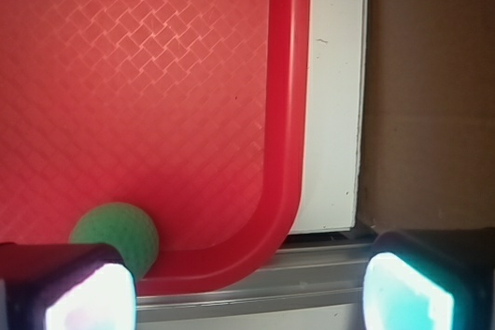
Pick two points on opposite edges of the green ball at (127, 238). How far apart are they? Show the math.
Real span ~ 3.8 cm
Endpoints: (86, 214), (156, 256)
Apparent span = sqrt((156 - 86)**2 + (256 - 214)**2) = 82 px
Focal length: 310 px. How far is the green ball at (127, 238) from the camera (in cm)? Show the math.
Distance = focal length * real span / apparent span = 310 * 3.8 / 82 = 14.4 cm
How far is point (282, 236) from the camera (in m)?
0.165
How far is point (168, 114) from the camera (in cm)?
16.2
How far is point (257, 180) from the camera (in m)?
0.176
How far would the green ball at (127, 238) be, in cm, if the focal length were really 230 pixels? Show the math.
Distance = focal length * real span / apparent span = 230 * 3.8 / 82 = 10.7 cm
